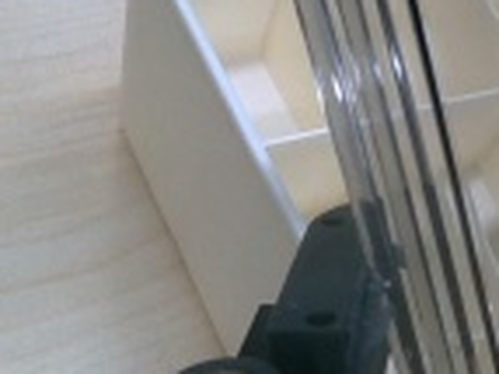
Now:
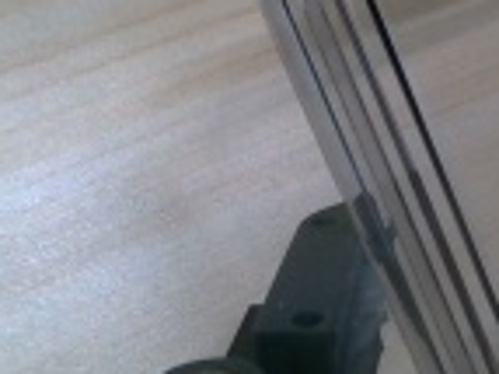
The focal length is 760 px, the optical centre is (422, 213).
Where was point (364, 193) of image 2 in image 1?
moved
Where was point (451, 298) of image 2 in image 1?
moved
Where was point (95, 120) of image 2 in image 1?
out of view
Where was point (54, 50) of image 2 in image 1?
out of view
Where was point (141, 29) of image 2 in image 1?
out of view
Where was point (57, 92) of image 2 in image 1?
out of view
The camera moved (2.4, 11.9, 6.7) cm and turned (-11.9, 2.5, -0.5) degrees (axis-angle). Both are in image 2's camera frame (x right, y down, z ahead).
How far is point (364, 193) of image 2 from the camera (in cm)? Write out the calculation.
Same point in image 1: it moved, so can't triangulate
Depth: about 8.2 cm
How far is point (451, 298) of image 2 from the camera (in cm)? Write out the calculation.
Same point in image 1: it moved, so can't triangulate
Depth: about 8.2 cm
